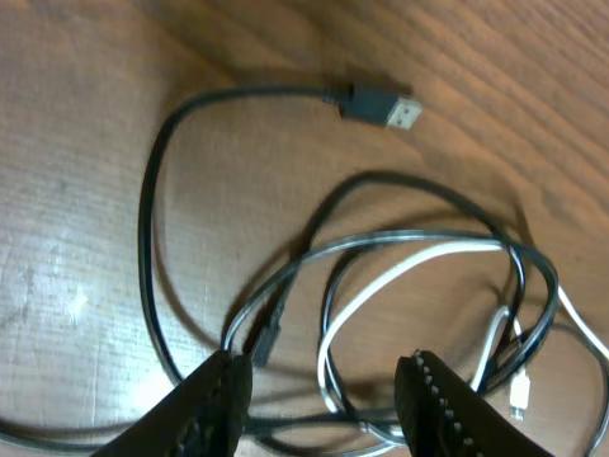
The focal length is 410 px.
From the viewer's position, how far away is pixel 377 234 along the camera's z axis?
0.195 meters

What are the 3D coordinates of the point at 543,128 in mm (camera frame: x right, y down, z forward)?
(125, -52, 208)

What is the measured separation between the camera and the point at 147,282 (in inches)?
6.76

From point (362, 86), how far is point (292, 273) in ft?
0.285

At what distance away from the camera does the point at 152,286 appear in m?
0.173

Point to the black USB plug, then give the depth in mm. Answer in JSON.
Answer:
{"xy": [376, 107], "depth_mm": 175}

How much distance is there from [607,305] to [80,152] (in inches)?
12.21

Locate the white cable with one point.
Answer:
[424, 257]

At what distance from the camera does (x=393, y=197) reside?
194 millimetres

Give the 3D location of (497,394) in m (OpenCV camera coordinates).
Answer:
(0.121, 0.104, 0.250)

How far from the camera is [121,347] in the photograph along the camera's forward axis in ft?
0.578

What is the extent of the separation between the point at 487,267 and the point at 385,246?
66mm

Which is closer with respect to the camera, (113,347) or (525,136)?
(113,347)

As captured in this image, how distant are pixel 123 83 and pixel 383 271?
0.453 feet

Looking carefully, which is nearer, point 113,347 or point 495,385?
point 113,347

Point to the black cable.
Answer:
(147, 191)

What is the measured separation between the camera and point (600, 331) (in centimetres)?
26.5

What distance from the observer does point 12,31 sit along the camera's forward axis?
0.138 m

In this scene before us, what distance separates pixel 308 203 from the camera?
0.600 feet

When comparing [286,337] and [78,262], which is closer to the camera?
[78,262]
